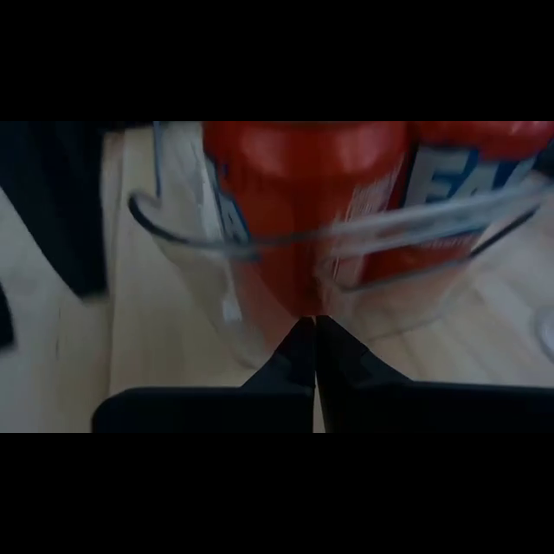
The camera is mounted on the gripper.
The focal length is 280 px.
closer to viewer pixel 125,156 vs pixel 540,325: pixel 540,325
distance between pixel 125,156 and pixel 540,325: 39 centimeters
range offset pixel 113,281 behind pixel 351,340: 12 centimeters
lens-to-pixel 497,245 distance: 21 centimeters
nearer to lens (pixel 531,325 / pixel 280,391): pixel 280,391
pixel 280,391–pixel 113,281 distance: 20 centimeters
